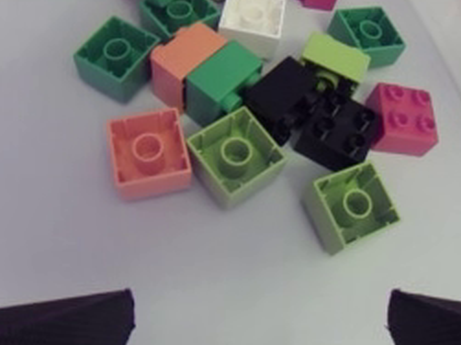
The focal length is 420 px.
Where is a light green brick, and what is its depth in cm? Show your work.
Position in the image: (349, 208)
Edges: (333, 175), (364, 237)
Size in the image = √((364 - 333)² + (237 - 175)²) = 69 px
Real size ≈ 3.2 cm
Distance = focal length × real size / size in the image = 420 × 3.2 / 69 = 19.5 cm
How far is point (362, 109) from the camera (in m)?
0.19
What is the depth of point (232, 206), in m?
0.19
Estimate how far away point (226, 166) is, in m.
0.18
